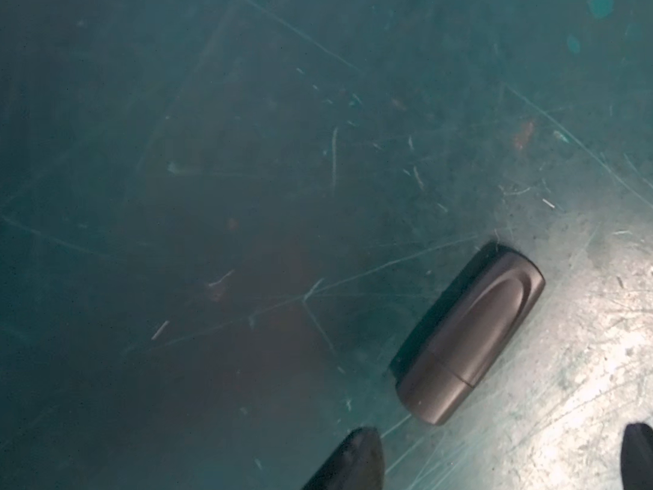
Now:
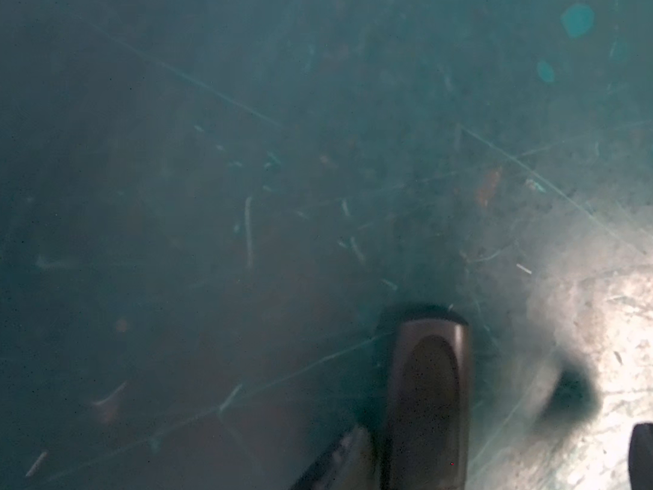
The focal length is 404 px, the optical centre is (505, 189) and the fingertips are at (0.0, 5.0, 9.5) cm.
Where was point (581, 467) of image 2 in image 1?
[586, 369]
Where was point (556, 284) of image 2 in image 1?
[574, 218]
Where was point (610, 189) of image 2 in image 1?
[620, 144]
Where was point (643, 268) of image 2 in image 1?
[643, 211]
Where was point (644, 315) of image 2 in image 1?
[642, 249]
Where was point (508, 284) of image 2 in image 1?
[536, 214]
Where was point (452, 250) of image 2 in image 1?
[492, 183]
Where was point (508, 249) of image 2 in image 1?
[537, 186]
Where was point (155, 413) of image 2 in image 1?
[254, 297]
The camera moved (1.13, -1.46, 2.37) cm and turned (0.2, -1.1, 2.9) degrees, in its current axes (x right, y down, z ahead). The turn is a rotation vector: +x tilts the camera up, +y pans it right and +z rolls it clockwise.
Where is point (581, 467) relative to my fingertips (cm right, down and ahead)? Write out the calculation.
Match in image 1: (586, 369)
Lens distortion: small
With the camera's turn undone = (586, 369) rotated by (-0.2, 1.1, -2.9) degrees = (603, 367)
Shift in y = 367 - 467 = -100 px
Pixels from centre = 367 - 189 = 178 px
Depth = (focal length × move down - pixels from centre × move ahead) / shift = (404 × (-1.46) - 178 × 2.37) / (-100) = (-589.84 - 421.86) / (-100) = -1011.7 / (-100) = 10.1 cm
Right of the camera ≈ 1.9 cm
Down from the camera ≈ 6.5 cm
From the fingertips = (right, down, depth) - fingertips = (1.9, 6.5, 10.1) - (0.0, 5.0, 9.5) = (1.9, 1.5, 0.6) cm
If I closed now, would that point be between the fingertips? maybe
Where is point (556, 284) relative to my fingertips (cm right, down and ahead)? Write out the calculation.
Match in image 1: (574, 218)
Lens distortion: small
With the camera's turn undone = (574, 218) rotated by (-0.2, 1.1, -2.9) degrees = (583, 216)
Shift in y = 216 - 284 = -68 px
Pixels from centre = 216 - 189 = 27 px
Depth = (focal length × move down - pixels from centre × move ahead) / shift = (404 × (-1.46) - 27 × 2.37) / (-68) = (-589.84 - 63.99) / (-68) = -653.83 / (-68) = 9.6 cm
Right of the camera ≈ 1.2 cm
Down from the camera ≈ 2.1 cm
From the fingertips = (right, down, depth) - fingertips = (1.2, 2.1, 9.6) - (0.0, 5.0, 9.5) = (1.2, -2.9, 0.1) cm
If I closed now, would that point be between the fingertips? no
